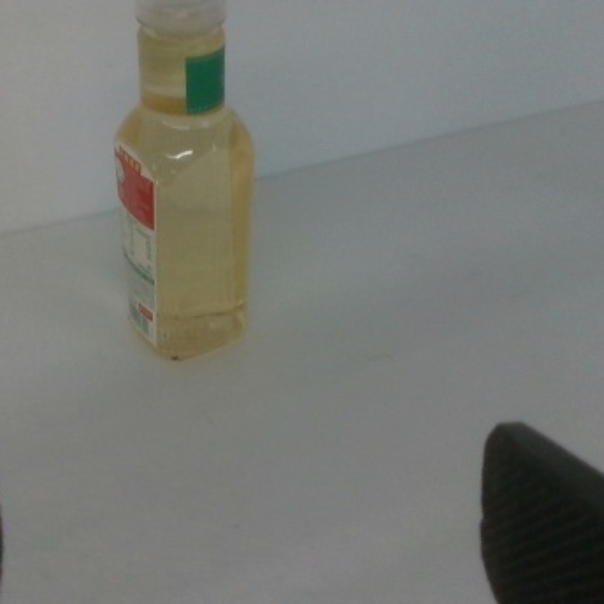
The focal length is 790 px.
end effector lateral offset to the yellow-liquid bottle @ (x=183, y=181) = Left by 22 mm
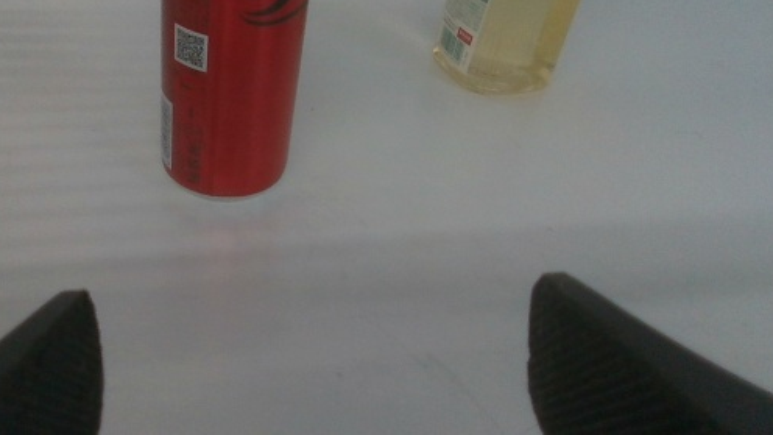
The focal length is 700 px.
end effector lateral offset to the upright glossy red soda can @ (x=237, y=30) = Left by 24 mm
